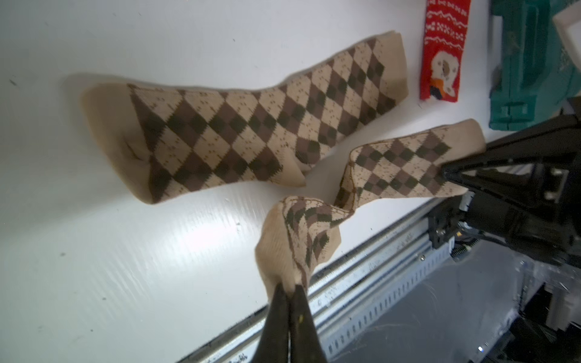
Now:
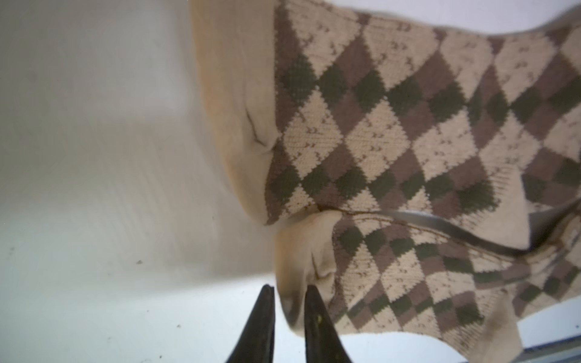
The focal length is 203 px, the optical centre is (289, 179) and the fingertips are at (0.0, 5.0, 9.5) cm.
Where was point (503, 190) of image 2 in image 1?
[283, 160]
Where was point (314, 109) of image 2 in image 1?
[169, 136]
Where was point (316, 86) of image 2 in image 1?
[166, 125]
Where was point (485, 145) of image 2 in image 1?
[268, 140]
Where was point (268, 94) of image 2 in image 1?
[138, 133]
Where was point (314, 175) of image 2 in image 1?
[180, 171]
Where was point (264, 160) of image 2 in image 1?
[145, 168]
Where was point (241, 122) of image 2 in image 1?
[123, 149]
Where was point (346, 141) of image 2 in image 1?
[193, 150]
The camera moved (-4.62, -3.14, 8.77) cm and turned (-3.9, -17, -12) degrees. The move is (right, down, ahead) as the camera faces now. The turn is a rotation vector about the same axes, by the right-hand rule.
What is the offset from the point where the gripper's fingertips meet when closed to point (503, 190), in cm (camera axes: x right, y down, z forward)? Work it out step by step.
Match in image 1: (283, 160)
Lens distortion: small
With the camera's turn undone = (283, 160) rotated by (3.9, 17, 12) degrees = (350, 151)
Disparity in x = 350 − 503 = -153 px
Pixels from centre = 350 − 289 = 61 px
Depth = (focal length × move right − pixels from centre × move ahead) / disparity = (203 × (-4.62) − 61 × 8.77) / (-153) = (-937.86 − 534.97) / (-153) = -1472.83 / (-153) = 9.6 cm
Right of the camera = (x − centre x) × depth / focal length = (503 − 289) × 9.6 / 203 = 10.1 cm
Down from the camera = (y − centre y) × depth / focal length = (190 − 179) × 9.6 / 203 = 0.5 cm
From the fingertips = (right, down, depth) − fingertips = (10.1, 0.5, 9.6) − (0.0, 5.0, 9.5) = (10.1, -4.5, 0.1) cm
Between the fingers? no
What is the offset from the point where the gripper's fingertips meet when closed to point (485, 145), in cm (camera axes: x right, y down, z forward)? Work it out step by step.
Match in image 1: (268, 140)
Lens distortion: small
With the camera's turn undone = (268, 140) rotated by (3.9, 17, 12) degrees = (339, 127)
Disparity in x = 339 − 485 = -146 px
Pixels from centre = 339 − 289 = 50 px
Depth = (focal length × move right − pixels from centre × move ahead) / disparity = (203 × (-4.62) − 50 × 8.77) / (-146) = (-937.86 − 438.5) / (-146) = -1376.36 / (-146) = 9.4 cm
Right of the camera = (x − centre x) × depth / focal length = (485 − 289) × 9.4 / 203 = 9.1 cm
Down from the camera = (y − centre y) × depth / focal length = (145 − 179) × 9.4 / 203 = -1.6 cm
From the fingertips = (right, down, depth) − fingertips = (9.1, -1.6, 9.4) − (0.0, 5.0, 9.5) = (9.1, -6.6, -0.1) cm
Between the fingers? no
